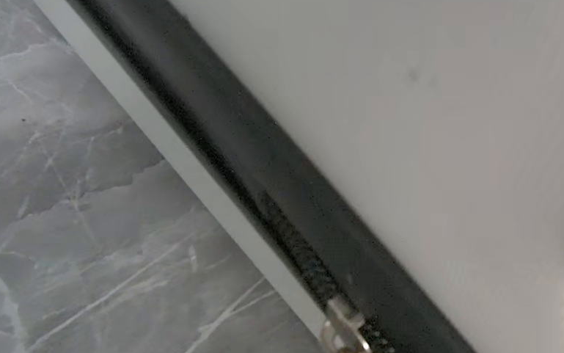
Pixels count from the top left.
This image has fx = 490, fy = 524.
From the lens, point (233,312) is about 21.2 cm away.
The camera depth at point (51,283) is 22.4 cm.
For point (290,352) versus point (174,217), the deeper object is point (174,217).
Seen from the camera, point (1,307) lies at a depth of 22.0 cm.
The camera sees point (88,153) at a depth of 25.4 cm.
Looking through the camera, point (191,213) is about 23.6 cm away.
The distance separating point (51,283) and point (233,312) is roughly 7.1 cm.
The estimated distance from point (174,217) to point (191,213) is 0.7 cm.
